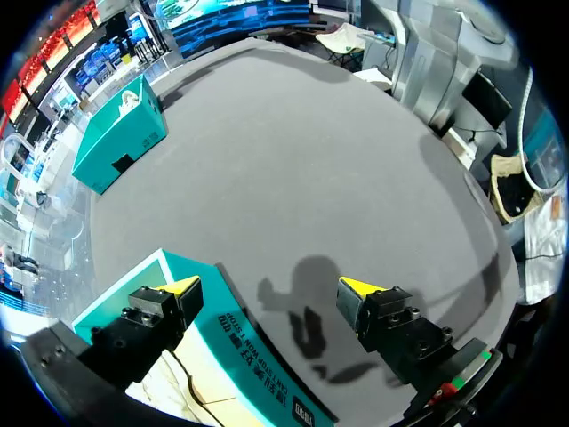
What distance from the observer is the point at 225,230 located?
0.309 metres

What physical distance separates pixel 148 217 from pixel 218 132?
0.830 ft

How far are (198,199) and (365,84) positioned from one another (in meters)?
0.573

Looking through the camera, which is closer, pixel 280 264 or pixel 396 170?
pixel 280 264

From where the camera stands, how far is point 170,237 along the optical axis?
31.5cm

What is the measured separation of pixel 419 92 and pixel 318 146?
2.067 feet

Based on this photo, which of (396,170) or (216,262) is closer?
(216,262)

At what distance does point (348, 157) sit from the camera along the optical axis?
33.8 centimetres

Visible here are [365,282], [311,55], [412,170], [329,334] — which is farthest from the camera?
[311,55]

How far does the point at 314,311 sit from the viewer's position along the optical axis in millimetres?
248

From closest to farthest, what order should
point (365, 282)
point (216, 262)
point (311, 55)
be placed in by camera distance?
1. point (365, 282)
2. point (216, 262)
3. point (311, 55)

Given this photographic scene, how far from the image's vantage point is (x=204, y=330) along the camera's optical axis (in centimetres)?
13.5

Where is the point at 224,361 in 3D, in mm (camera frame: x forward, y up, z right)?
(123, -131, -48)

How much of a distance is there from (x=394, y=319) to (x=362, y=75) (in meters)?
1.217

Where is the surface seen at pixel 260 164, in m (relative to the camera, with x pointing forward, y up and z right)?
(0.352, 0.094, -0.034)

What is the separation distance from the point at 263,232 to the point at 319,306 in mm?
146

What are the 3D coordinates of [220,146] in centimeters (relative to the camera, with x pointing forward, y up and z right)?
(38.4, 14.7, -13.0)

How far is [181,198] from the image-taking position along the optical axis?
0.344 meters

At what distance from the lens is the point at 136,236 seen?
0.325 metres

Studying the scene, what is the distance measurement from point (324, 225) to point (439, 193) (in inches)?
10.80

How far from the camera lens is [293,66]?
0.503m

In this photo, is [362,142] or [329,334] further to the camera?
[362,142]

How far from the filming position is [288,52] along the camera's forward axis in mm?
567
